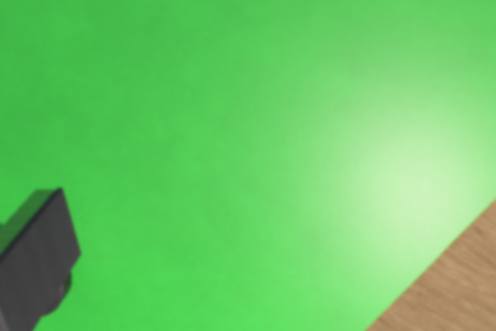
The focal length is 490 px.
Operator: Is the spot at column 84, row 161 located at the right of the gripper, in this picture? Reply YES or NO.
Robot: NO
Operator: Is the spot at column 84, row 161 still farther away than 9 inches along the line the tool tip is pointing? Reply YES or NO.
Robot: YES
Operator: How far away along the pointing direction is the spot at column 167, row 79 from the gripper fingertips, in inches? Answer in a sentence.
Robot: The forward offset of the spot at column 167, row 79 from the gripper's fingertips along the gripper's axis is 11.2 inches.
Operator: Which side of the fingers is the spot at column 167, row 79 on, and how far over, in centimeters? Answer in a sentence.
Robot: The left/right displacement of the spot at column 167, row 79 relative to the tool tip is 12.0 centimeters to the left.
